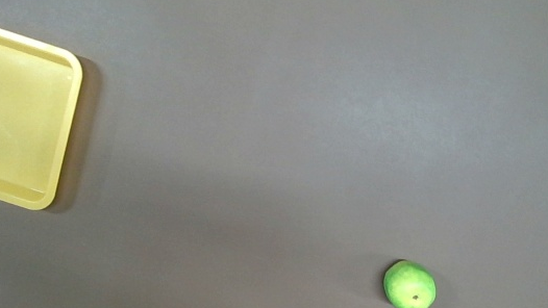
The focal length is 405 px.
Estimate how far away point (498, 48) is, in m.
0.619
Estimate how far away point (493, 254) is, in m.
0.662
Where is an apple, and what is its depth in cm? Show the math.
Position in the image: (411, 286)
Edge pixels: (386, 269), (430, 304)
Apparent span = sqrt((430 - 386)^2 + (304 - 269)^2) = 56 px
Real span: about 8.5 cm
Distance from the camera = focal length * real span / apparent span = 405 * 8.5 / 56 = 61.5 cm
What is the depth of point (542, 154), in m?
0.637
